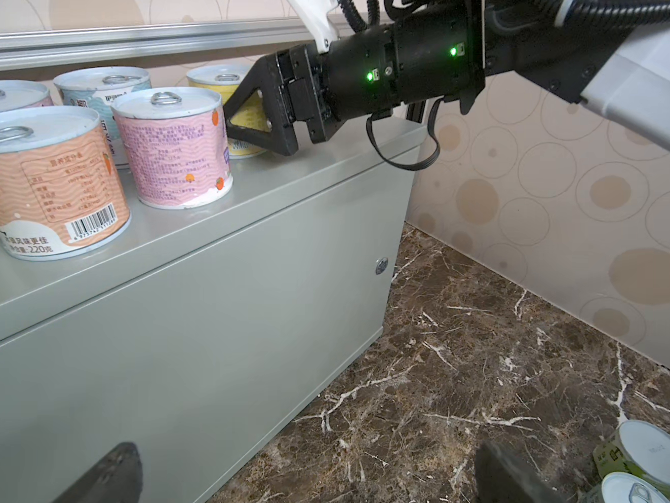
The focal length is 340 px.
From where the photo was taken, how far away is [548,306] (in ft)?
2.372

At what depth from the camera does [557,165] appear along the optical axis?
0.714 meters

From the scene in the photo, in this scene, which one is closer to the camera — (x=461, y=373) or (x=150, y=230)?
(x=150, y=230)

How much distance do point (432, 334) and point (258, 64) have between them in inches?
20.95

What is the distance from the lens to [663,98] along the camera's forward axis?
8.57 inches

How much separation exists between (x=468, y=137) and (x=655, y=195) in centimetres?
34.8

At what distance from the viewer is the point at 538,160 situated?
735mm

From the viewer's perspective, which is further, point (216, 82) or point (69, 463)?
point (216, 82)

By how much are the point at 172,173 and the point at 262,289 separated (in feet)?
0.425

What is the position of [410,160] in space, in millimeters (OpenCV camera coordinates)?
(91, -104, 433)

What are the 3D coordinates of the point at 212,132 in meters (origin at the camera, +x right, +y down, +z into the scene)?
(-0.085, -0.077, 0.233)

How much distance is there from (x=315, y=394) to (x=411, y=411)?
0.148m

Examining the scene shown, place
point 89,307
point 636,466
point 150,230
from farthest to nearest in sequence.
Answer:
point 636,466
point 150,230
point 89,307

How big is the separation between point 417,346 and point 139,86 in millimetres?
542

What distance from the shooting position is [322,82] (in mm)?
267

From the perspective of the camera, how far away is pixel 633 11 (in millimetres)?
196

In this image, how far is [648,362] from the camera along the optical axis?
63.1cm

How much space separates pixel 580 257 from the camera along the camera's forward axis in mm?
737

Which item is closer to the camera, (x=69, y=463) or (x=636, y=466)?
(x=69, y=463)

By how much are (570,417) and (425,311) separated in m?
0.265

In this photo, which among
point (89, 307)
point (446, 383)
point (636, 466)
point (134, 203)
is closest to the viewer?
point (89, 307)

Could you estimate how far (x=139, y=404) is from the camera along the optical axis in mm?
256

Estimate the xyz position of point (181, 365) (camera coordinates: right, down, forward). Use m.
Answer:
(-0.130, 0.090, 0.275)
